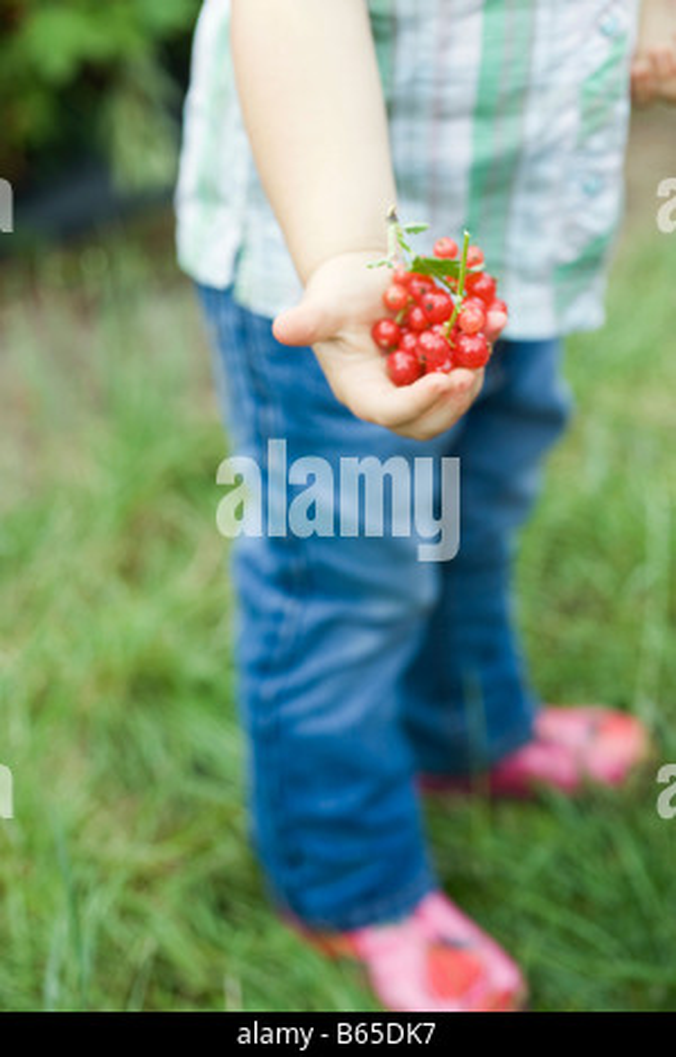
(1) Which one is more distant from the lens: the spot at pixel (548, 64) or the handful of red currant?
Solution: The spot at pixel (548, 64) is the farther one.
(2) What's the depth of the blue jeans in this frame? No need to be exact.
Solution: 1.03m from the camera.
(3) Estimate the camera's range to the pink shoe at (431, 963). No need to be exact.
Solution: That's 1.09m.
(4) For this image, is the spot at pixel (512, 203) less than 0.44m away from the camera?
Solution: no
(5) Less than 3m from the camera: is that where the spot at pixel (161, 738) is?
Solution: yes
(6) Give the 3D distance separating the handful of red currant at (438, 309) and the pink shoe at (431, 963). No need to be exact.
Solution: Estimated: 0.46m.
